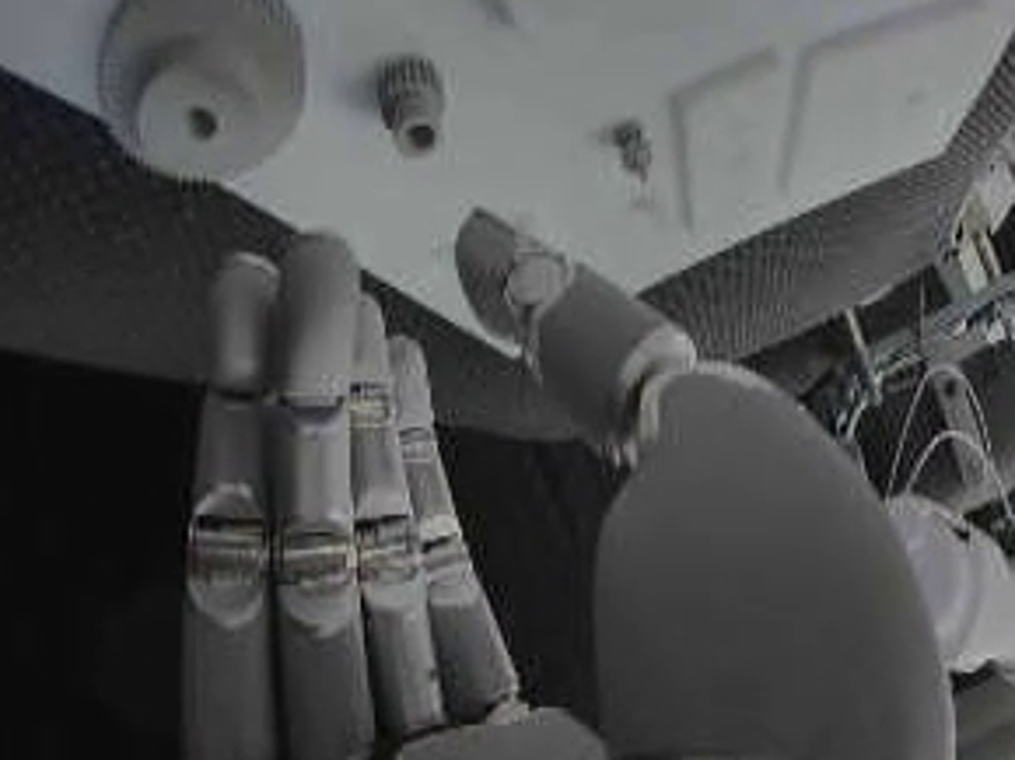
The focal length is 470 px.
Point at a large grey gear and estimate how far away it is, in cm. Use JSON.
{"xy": [204, 64], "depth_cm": 8.5}
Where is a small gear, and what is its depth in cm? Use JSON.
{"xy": [418, 96], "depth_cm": 13.0}
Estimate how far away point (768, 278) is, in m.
0.412
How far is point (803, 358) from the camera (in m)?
1.231
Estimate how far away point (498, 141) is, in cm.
17.8
